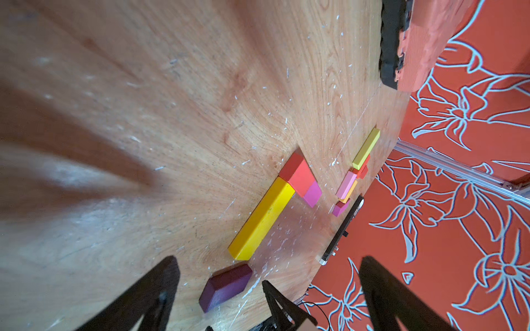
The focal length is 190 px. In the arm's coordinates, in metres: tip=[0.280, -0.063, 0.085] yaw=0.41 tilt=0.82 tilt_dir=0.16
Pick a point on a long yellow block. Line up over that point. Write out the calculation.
Long yellow block: pixel (262, 218)
Spot straight below the gripper: (199, 193)
Gap right in the image ≈ 0.049 m
Gap up in the image ≈ -0.063 m
Image right, in the arm's axes = (cos(yaw), sin(yaw)) = (cos(0.41), sin(0.41)) = (0.917, 0.399)
Image up, in the arm's axes = (-sin(yaw), cos(yaw)) = (-0.399, 0.917)
Move = gap right · image right + gap up · image up = 0.049 · (0.917, 0.399) + (-0.063) · (-0.399, 0.917) = (0.070, -0.038) m
New position = tip + move = (0.280, -0.063) + (0.070, -0.038) = (0.350, -0.101) m
Length of the move = √(0.070² + (-0.038)²) = 0.080 m
Lined up before the move (within 0.02 m)? 0.080 ≥ 0.02, so no
